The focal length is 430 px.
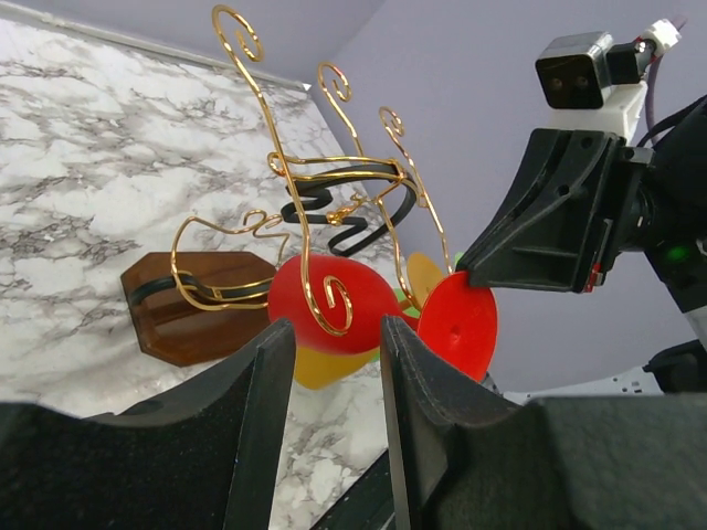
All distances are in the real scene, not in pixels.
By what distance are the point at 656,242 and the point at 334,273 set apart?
25.3cm

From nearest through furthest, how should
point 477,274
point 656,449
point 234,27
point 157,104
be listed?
point 656,449, point 477,274, point 157,104, point 234,27

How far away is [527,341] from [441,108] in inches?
20.02

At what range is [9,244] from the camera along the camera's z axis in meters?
0.41

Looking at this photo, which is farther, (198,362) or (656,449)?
(198,362)

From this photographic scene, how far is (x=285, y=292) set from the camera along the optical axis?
0.997 ft

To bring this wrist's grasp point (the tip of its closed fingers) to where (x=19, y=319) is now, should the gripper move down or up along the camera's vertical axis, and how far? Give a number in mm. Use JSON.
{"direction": "down", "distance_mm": 25}

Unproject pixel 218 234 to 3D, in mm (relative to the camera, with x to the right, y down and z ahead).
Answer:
(-193, -50, 597)

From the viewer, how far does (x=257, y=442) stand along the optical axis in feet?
0.30

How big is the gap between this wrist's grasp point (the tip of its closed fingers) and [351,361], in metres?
0.30

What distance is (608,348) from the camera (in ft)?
2.60

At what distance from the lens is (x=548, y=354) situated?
0.86 m

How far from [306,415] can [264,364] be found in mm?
486

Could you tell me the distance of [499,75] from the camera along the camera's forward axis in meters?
0.82

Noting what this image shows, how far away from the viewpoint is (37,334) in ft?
1.27

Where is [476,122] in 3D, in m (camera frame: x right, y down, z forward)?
(0.237, -0.296, 0.859)

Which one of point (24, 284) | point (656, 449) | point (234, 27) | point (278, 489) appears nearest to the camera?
point (656, 449)

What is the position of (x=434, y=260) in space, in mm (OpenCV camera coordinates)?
(169, -24, 949)

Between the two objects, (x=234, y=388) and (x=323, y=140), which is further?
(x=323, y=140)

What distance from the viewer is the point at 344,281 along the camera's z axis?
0.980ft

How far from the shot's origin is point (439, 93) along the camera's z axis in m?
0.89

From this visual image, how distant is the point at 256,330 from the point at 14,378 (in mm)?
246

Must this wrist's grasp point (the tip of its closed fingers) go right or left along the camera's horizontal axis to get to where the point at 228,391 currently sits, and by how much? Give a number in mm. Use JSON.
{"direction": "left", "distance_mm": 18}

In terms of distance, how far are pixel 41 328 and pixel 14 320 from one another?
0.02 metres

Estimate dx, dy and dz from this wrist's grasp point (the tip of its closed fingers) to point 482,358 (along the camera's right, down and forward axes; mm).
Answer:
(83, 35, 113)

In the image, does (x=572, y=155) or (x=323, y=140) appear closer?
(x=572, y=155)

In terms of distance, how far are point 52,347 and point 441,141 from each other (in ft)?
2.51
